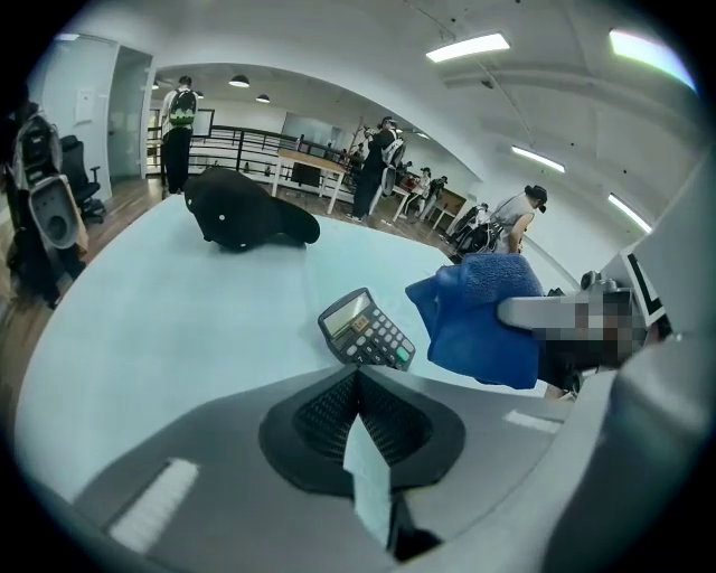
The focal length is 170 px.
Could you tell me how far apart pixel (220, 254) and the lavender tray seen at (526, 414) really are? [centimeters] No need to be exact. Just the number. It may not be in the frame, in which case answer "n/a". n/a
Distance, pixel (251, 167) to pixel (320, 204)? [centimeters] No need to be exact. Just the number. 211
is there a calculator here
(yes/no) yes
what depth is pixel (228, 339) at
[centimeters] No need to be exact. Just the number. 18
